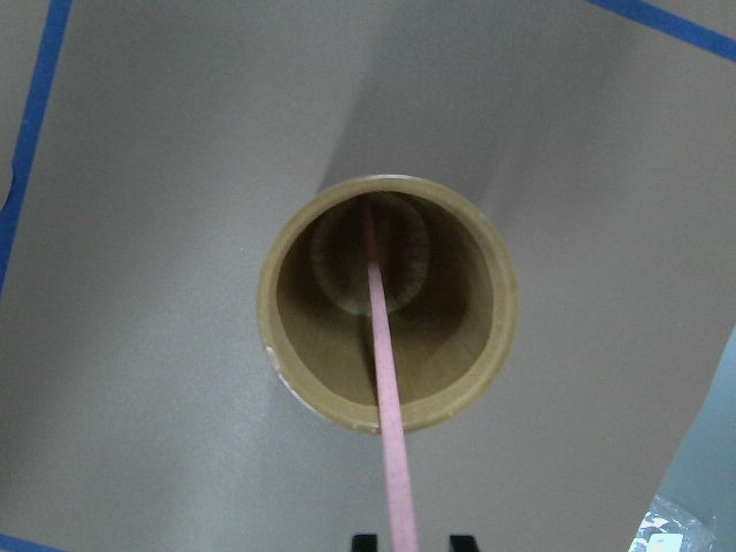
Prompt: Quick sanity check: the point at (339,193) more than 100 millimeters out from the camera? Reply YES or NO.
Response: YES.

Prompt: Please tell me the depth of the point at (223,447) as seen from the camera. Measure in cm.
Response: Estimated at 30.6 centimeters.

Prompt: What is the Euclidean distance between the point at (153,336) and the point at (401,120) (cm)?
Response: ~17.9 centimeters

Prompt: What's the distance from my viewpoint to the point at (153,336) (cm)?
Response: That's 29.3 centimeters.

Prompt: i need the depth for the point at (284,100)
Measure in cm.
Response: 27.3 centimeters from the camera.

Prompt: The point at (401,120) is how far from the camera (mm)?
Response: Depth: 277 millimeters.

